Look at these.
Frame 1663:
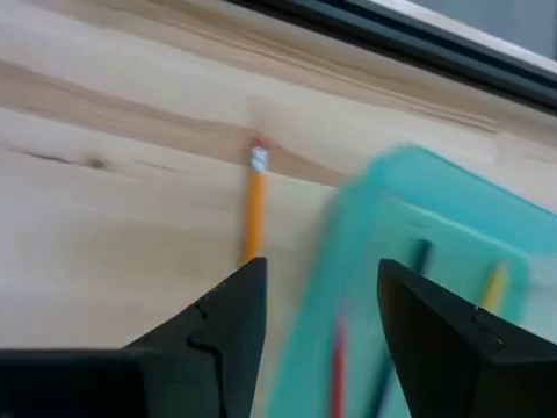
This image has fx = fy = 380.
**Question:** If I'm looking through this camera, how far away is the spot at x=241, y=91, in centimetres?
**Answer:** 22.5 cm, roughly.

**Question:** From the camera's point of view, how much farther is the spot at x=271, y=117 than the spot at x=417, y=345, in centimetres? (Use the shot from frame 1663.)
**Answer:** Close to 15.0 cm.

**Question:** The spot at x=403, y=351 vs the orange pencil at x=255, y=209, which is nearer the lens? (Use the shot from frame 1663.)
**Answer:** The spot at x=403, y=351 is the nearer one.

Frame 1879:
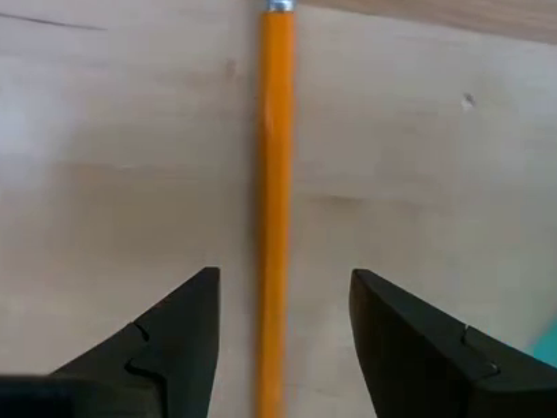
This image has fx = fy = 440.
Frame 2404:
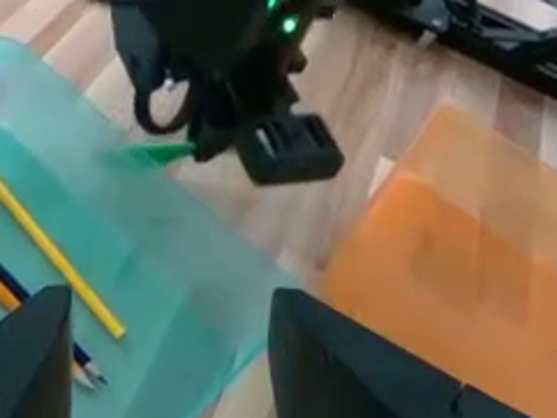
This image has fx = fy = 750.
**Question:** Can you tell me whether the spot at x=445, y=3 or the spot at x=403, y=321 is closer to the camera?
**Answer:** The spot at x=403, y=321 sits closer.

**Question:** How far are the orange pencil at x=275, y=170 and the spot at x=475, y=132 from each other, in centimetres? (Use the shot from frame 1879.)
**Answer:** Around 5.1 cm, point to point.

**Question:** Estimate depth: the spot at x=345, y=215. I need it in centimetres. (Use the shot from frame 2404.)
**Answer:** It's 57.6 cm away.

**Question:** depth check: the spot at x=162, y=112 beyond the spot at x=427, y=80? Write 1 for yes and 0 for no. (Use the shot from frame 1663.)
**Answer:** 0

